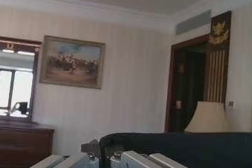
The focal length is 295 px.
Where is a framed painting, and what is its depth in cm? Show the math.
Location: (72, 62)
Endpoints: (40, 59), (102, 66)
Size in the image = sqrt((102 - 40)^2 + (66 - 59)^2) = 62 px
Actual size ≈ 81.2 cm
Distance = focal length * actual size / size in the image = 295 * 81.2 / 62 = 386.4 cm
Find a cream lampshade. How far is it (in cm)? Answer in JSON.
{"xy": [209, 117], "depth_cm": 263.8}
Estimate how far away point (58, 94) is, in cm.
373.0
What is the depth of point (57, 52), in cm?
373.9
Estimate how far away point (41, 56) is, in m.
3.691
